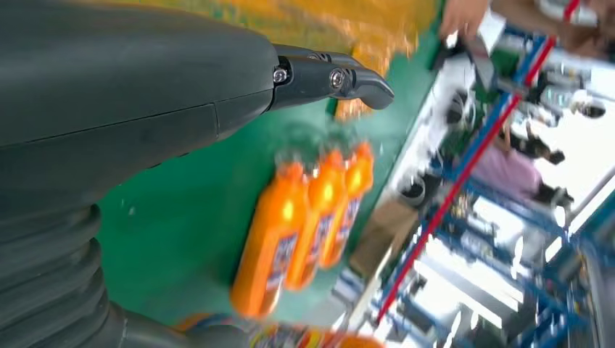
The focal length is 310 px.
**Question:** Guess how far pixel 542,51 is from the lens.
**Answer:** 1888 millimeters.

